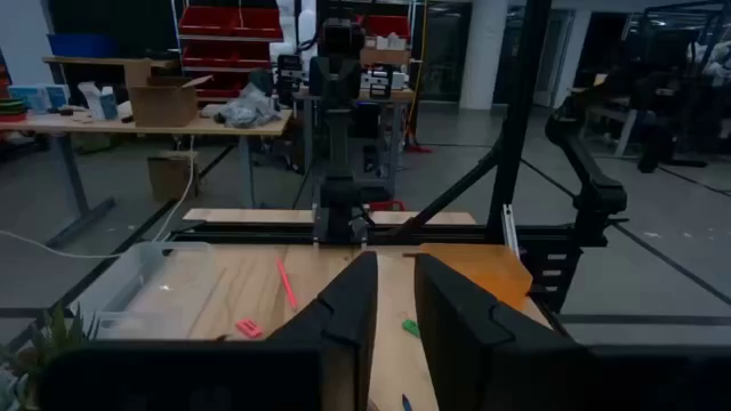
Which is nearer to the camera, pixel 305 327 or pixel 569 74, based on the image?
pixel 305 327

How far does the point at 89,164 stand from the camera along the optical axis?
149.43 inches

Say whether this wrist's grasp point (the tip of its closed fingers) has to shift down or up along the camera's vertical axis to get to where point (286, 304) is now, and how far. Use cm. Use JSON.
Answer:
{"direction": "down", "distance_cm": 14.9}

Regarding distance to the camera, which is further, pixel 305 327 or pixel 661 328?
pixel 661 328

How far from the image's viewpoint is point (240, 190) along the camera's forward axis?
3.313 meters

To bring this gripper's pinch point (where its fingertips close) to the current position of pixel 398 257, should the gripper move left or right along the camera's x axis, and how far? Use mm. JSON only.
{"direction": "right", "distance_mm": 56}

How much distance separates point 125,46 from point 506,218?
4.714m

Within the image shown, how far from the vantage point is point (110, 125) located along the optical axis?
6.936 feet

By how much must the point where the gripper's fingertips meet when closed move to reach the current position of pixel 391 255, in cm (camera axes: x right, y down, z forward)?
(4.1, 8.3, 70.9)

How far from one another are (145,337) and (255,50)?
4.117 meters

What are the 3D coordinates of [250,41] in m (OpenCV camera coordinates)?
(-1.283, -1.831, 4.024)

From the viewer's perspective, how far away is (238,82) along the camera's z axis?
4098 mm

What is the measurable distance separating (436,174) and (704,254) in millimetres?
2253

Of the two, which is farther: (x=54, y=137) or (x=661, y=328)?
(x=54, y=137)

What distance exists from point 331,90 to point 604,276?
2.477 meters

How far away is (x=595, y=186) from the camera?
82.2cm

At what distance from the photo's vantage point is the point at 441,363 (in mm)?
83

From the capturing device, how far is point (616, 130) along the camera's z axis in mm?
5064

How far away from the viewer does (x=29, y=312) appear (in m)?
1.854

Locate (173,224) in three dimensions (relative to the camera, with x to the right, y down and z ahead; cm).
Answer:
(-145.9, 11.6, 275.4)

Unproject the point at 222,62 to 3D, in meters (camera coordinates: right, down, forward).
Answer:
(-1.598, -1.609, 4.031)

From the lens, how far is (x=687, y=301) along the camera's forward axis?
2.165 meters

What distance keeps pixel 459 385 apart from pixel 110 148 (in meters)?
5.250

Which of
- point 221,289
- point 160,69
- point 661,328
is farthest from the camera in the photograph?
point 160,69

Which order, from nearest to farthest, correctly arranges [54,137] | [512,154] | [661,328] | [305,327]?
[305,327], [512,154], [661,328], [54,137]

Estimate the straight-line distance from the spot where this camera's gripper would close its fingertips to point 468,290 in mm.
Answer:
32

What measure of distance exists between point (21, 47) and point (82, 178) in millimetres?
1439
